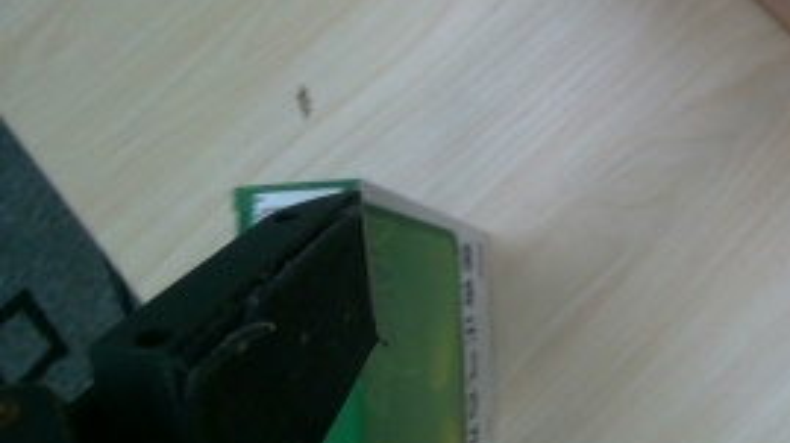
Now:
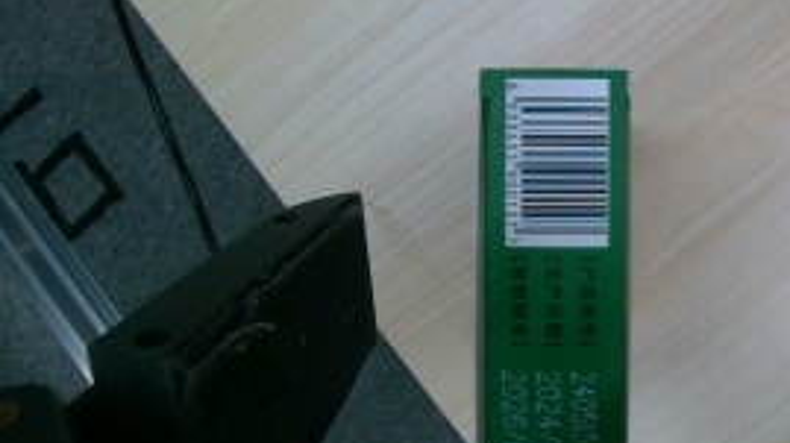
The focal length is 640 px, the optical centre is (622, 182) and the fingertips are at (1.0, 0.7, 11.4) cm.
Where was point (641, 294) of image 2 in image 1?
[506, 395]
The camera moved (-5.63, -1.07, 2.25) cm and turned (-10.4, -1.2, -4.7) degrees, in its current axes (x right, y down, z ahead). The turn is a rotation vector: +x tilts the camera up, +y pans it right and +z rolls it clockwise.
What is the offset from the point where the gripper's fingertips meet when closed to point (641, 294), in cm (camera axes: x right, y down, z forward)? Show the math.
Same point in image 1: (506, 395)
Lens distortion: small
Corrected for the turn = (506, 395) rotated by (10.4, 1.2, 4.7) degrees = (513, 263)
Shift in x = 513 - 641 = -128 px
Pixels from centre = 513 - 622 = -109 px
Depth = (focal length * move right - pixels from centre * move ahead) / shift = (640 * (-5.63) - (-109) * 2.25) / (-128) = (-3603.2 - (-245.25)) / (-128) = -3357.95 / (-128) = 26.2 cm
Right of the camera = (x - centre x) * depth / focal length = (641 - 622) * 26.2 / 640 = 0.8 cm
Down from the camera = (y - centre y) * depth / focal length = (294 - 182) * 26.2 / 640 = 4.6 cm
From the fingertips = (right, down, depth) - fingertips = (0.8, 4.6, 26.2) - (1.0, 0.7, 11.4) = (-0.2, 3.9, 14.8) cm
Between the fingers? no
